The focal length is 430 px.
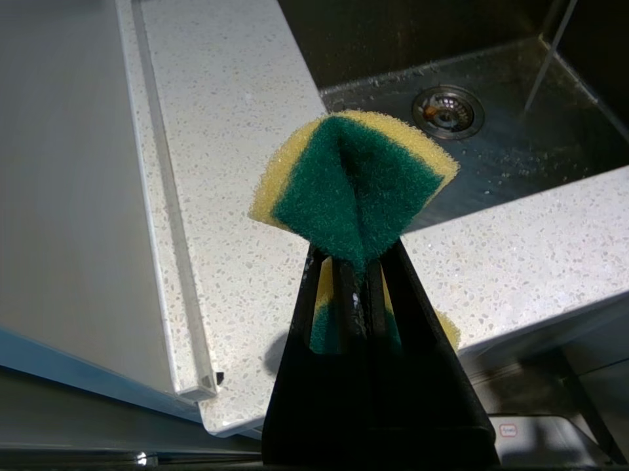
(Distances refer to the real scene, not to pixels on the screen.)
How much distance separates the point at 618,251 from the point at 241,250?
30.5 cm

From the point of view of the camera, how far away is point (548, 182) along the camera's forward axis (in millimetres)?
637

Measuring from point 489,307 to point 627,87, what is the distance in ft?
1.84

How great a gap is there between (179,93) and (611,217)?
0.42 m

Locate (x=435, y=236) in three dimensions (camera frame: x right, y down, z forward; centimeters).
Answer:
(9.8, 0.1, 34.4)

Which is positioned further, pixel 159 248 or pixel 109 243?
pixel 159 248

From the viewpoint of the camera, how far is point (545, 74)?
74.1cm

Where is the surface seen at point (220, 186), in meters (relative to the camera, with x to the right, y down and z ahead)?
(-0.083, -0.043, 0.377)

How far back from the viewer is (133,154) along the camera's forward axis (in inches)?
13.02

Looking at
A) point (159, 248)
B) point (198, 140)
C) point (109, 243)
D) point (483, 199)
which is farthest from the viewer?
point (483, 199)

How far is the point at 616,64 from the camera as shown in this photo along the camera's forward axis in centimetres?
66.1

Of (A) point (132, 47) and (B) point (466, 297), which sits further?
(A) point (132, 47)

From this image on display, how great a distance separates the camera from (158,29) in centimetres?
48.7

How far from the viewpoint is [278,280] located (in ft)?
1.09

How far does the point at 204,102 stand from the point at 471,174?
41.6 centimetres

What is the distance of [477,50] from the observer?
756 millimetres

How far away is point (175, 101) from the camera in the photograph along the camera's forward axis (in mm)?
430
